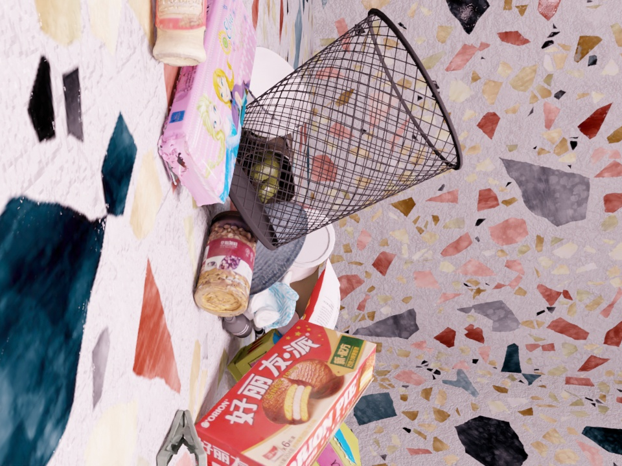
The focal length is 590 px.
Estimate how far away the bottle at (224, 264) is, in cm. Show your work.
Edges: (235, 211), (218, 316)
Physical size ~ 11.5 cm
Apparent size = sqrt((235 - 218)**2 + (316 - 211)**2) = 106 px
Depth = focal length * physical size / apparent size = 590 * 11.5 / 106 = 64.0 cm
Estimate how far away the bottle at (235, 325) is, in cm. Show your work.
Edges: (222, 325), (253, 326)
Physical size ~ 4.2 cm
Apparent size = sqrt((253 - 222)**2 + (326 - 325)**2) = 31 px
Depth = focal length * physical size / apparent size = 590 * 4.2 / 31 = 79.9 cm
